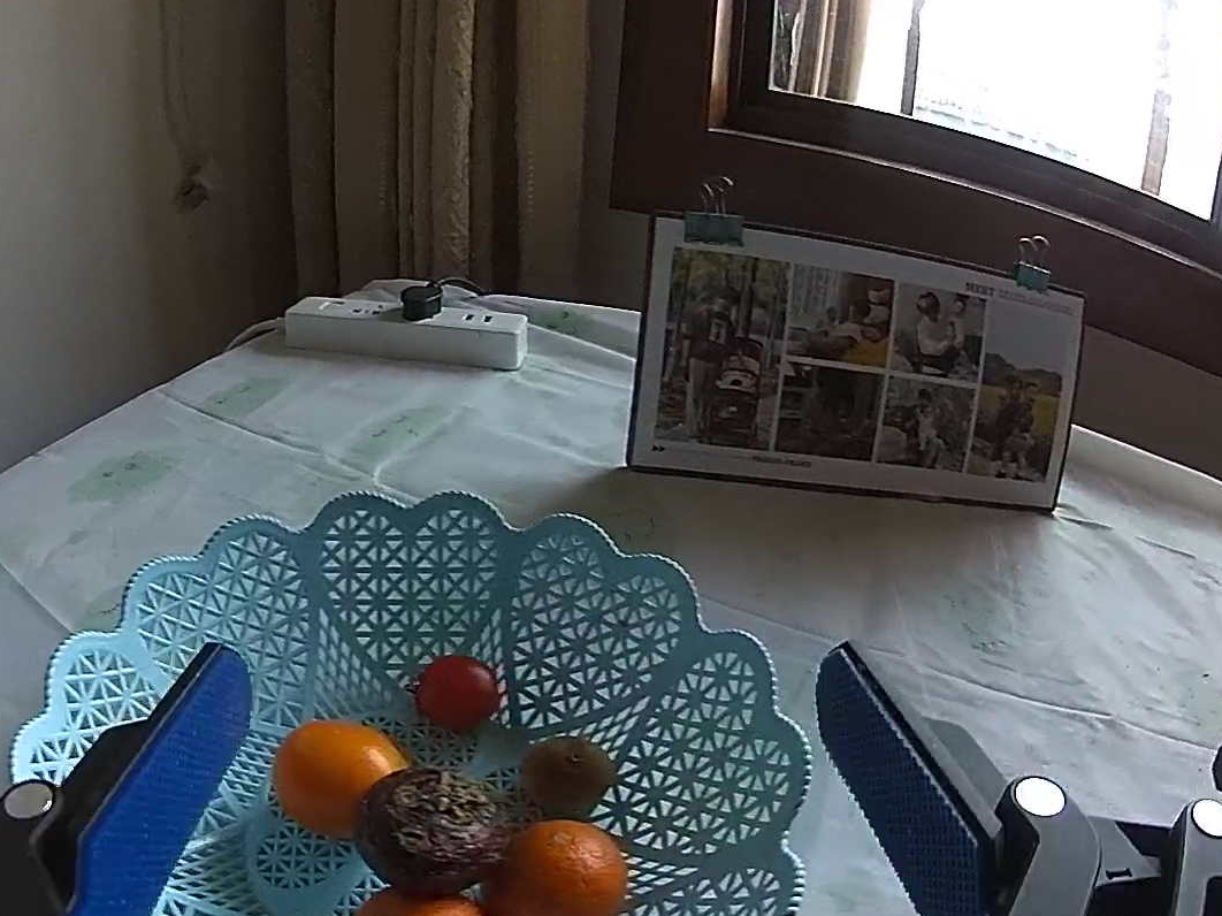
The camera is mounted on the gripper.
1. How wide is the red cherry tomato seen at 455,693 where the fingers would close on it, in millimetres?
roughly 28 millimetres
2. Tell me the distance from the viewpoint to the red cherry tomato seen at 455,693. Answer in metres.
Around 0.226 metres.
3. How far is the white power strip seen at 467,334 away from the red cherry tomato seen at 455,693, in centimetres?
About 32.8 centimetres, straight-line.
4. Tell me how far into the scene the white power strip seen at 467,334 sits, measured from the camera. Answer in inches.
Close to 20.0 inches.
